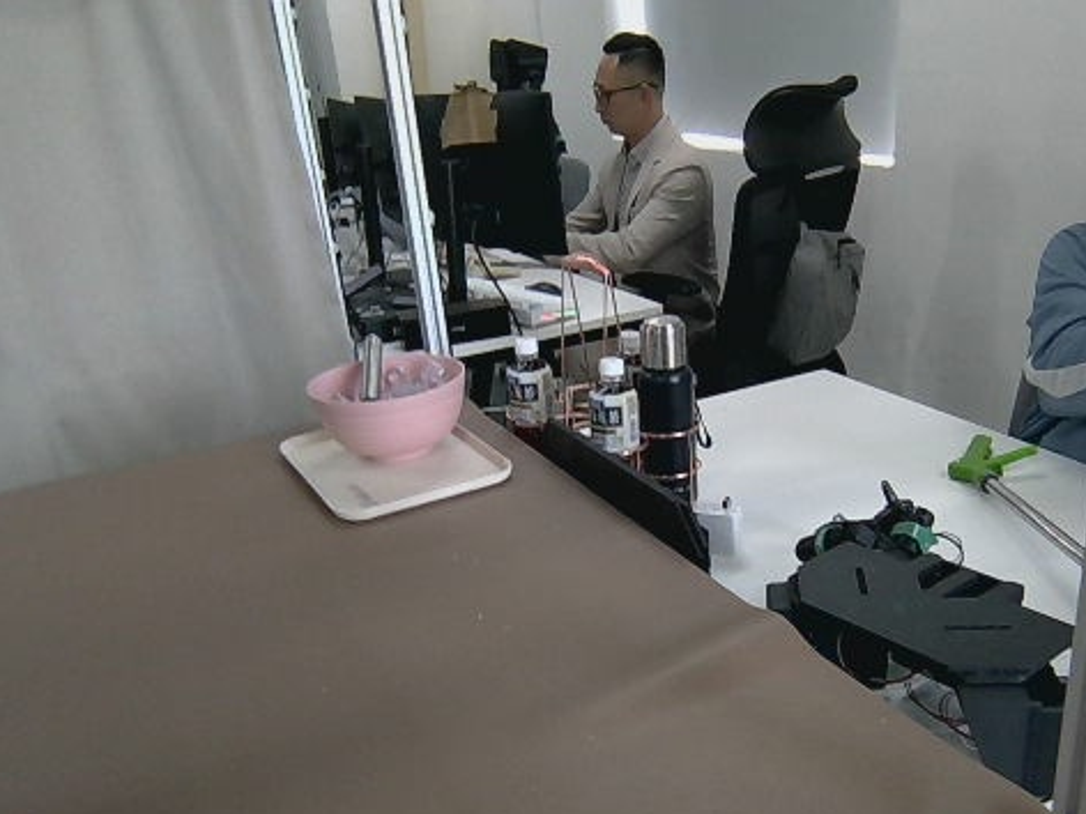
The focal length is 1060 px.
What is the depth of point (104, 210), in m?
1.842
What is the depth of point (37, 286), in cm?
183.2
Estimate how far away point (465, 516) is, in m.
1.210
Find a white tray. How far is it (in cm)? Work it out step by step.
Position in the image: (360, 488)
Opposite edges: (303, 477), (510, 470)
Size in the image = √((510 − 303)² + (477 − 470)²) = 207 px
True size ≈ 26.5 cm
Depth = focal length × true size ÷ size in the image = 1060 × 26.5 ÷ 207 = 135.7 cm
